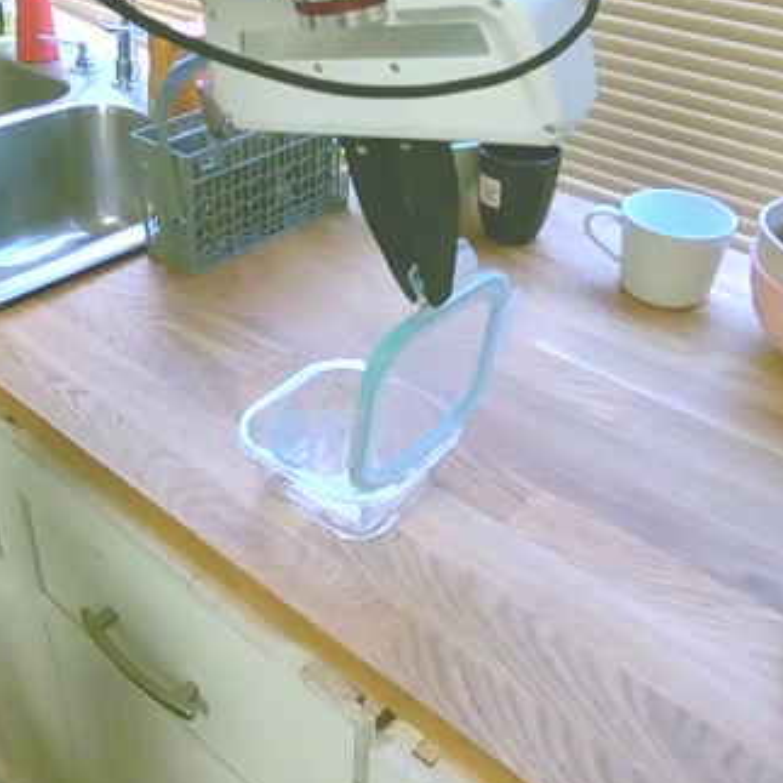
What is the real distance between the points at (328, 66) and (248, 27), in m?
0.052
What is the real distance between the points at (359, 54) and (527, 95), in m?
0.084
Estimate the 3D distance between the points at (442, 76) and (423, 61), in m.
0.011
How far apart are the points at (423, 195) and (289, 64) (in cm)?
9.0
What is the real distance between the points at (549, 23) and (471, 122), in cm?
5.7
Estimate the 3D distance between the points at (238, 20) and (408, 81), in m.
0.100
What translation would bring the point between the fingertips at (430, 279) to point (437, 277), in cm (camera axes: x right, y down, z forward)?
0.2, -0.1, -1.8
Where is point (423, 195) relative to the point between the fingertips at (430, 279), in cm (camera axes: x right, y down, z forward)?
-0.8, -4.1, -4.3
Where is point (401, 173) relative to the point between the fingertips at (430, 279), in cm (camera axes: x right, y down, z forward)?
-1.9, -5.2, -4.1
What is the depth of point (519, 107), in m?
0.394
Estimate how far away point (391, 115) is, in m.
0.440
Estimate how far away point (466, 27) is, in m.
0.394
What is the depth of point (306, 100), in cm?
46.9
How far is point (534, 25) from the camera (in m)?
0.368
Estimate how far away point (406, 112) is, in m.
0.434
